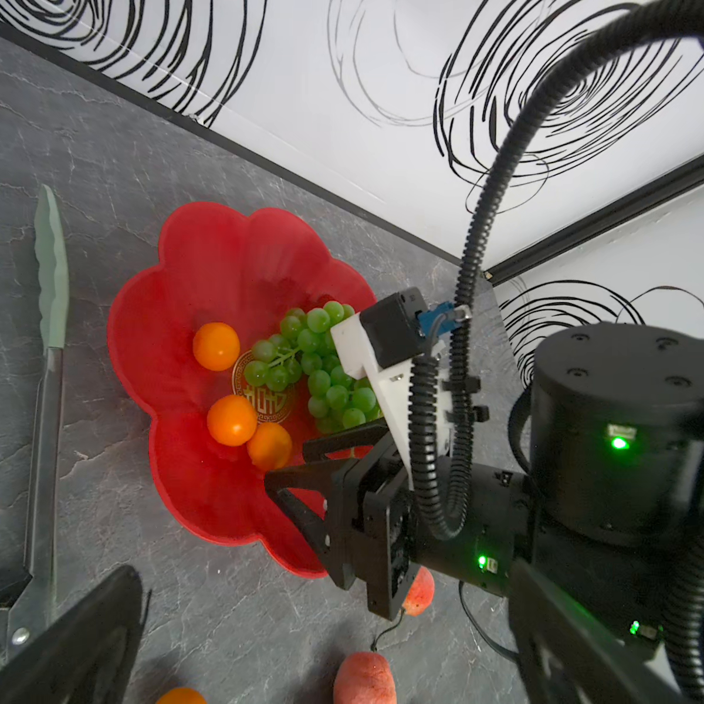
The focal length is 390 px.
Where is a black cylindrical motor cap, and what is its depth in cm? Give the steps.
Position in the image: (634, 365)
Opposite edges: (619, 546), (658, 328)
Size in the image = √((658 - 619)² + (546 - 328)²) = 221 px
Physical size ≈ 7.6 cm
Distance = focal length · physical size / size in the image = 390 · 7.6 / 221 = 13.4 cm
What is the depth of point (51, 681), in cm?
6.6
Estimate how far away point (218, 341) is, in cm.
27.3
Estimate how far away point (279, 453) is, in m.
0.28
